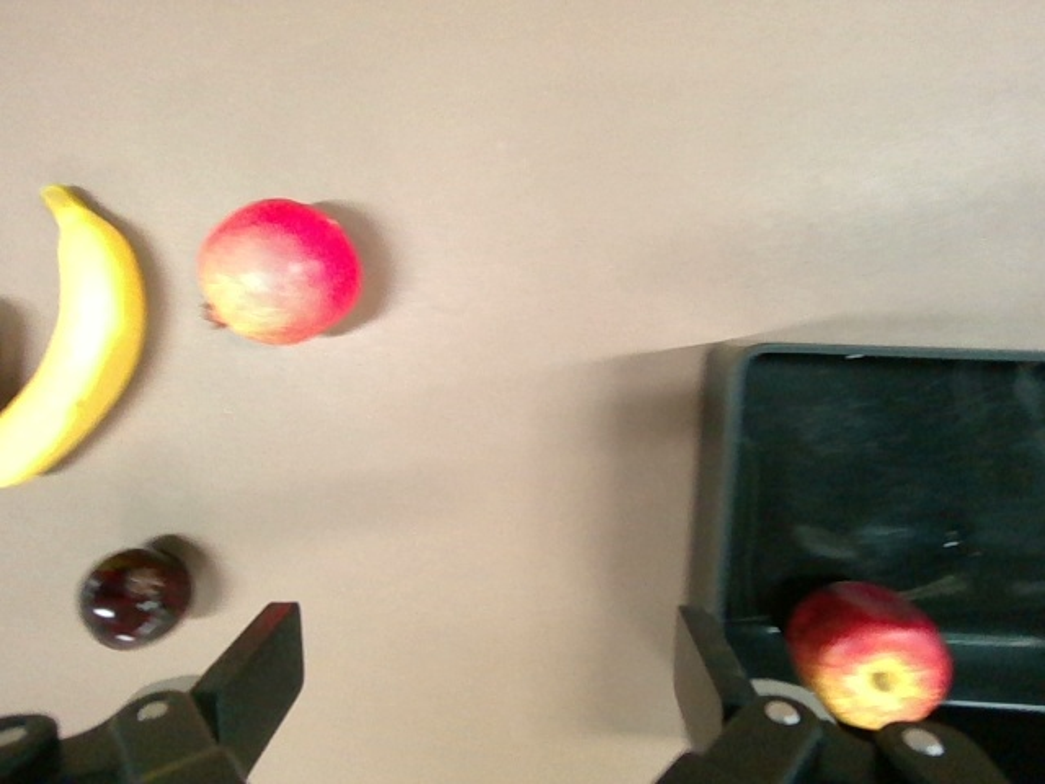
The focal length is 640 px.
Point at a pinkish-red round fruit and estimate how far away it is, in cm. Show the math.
Location: (276, 270)
Opposite edges: (205, 298), (352, 245)
Apparent size = sqrt((352 - 205)**2 + (298 - 245)**2) = 156 px
Actual size ~ 7.8 cm
Distance from the camera = focal length * actual size / apparent size = 640 * 7.8 / 156 = 32.0 cm
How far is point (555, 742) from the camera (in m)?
0.419
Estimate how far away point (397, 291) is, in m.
0.372
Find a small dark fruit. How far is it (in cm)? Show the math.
Location: (136, 595)
Opposite edges: (115, 553), (158, 639)
Apparent size = sqrt((158 - 115)**2 + (639 - 553)**2) = 96 px
Actual size ~ 5.8 cm
Distance from the camera = focal length * actual size / apparent size = 640 * 5.8 / 96 = 38.7 cm
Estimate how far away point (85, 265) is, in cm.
35.4
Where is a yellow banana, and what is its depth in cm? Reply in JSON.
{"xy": [74, 342], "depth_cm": 35.6}
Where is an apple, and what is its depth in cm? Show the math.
Location: (869, 654)
Opposite edges: (821, 701), (915, 608)
Apparent size = sqrt((915 - 821)**2 + (701 - 608)**2) = 132 px
Actual size ~ 7.1 cm
Distance from the camera = focal length * actual size / apparent size = 640 * 7.1 / 132 = 34.4 cm
